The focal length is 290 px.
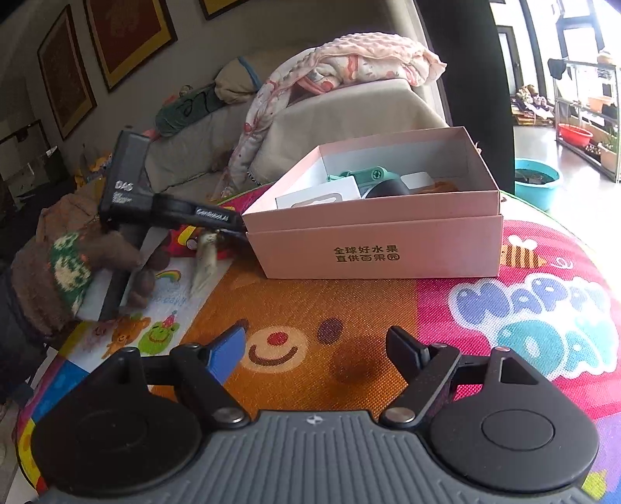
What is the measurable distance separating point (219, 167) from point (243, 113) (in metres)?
0.250

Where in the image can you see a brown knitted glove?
(70,267)

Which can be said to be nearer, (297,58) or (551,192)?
(297,58)

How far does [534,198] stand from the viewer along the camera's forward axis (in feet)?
3.153

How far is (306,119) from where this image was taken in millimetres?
447

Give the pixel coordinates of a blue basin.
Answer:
(538, 182)

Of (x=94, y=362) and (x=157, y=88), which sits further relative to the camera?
(x=157, y=88)

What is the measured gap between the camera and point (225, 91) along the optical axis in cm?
97.6

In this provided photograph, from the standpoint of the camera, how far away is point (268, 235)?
0.230 m

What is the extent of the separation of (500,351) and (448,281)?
121 mm

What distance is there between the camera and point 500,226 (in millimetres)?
157

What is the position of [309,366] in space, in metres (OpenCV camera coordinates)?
(-0.003, 0.066, 0.173)

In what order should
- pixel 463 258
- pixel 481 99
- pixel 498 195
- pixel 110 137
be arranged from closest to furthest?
pixel 498 195 < pixel 463 258 < pixel 481 99 < pixel 110 137

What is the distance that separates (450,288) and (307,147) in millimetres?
376

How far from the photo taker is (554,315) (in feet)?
0.449

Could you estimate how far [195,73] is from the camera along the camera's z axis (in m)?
1.162

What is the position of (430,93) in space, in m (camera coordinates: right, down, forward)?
(0.301, -0.435, 0.614)

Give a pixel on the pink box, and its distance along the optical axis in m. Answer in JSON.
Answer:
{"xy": [372, 240], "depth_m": 0.199}

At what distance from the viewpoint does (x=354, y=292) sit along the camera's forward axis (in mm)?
218

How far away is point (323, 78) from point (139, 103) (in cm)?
153.7
